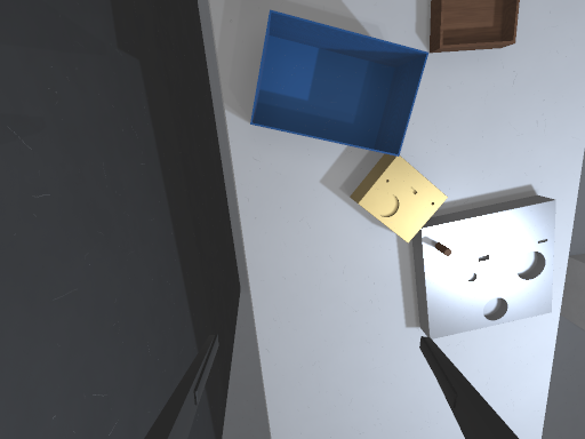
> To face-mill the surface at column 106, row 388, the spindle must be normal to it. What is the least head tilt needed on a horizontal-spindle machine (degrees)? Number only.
0
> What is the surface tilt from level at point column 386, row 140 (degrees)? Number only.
90
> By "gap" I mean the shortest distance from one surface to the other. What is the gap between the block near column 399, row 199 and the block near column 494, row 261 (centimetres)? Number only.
0.6
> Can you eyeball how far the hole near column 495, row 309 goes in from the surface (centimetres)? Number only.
1.5
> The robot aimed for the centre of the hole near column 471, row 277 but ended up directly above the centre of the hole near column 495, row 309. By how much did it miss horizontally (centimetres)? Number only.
7.7
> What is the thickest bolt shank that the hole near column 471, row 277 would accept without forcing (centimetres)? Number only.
1.6
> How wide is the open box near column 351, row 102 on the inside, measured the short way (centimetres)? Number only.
11.3
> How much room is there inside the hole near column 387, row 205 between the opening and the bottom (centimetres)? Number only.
0.4
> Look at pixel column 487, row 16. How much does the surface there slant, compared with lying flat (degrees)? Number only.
0
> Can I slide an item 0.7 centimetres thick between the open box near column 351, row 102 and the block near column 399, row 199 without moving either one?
yes
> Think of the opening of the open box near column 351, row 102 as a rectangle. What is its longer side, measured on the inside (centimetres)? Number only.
17.6
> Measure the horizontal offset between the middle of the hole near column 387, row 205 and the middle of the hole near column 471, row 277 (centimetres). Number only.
19.2
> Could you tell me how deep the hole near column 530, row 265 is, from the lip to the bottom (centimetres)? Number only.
1.6
